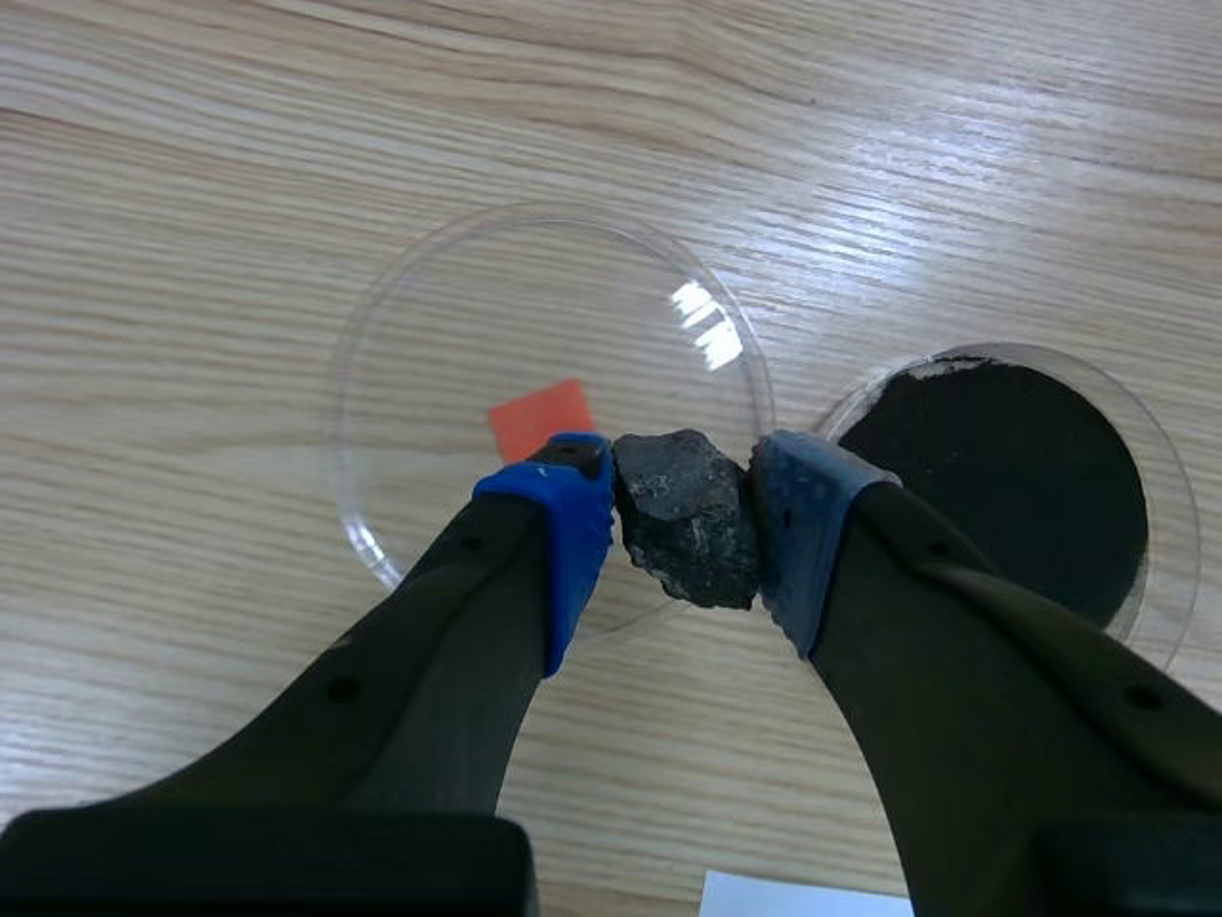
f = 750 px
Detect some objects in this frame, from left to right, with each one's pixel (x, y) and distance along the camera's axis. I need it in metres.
1. clear plastic petri dish: [495, 308], 0.167 m
2. red square: [520, 426], 0.167 m
3. black powder: [1014, 457], 0.172 m
4. clear plastic petri dish: [1154, 618], 0.177 m

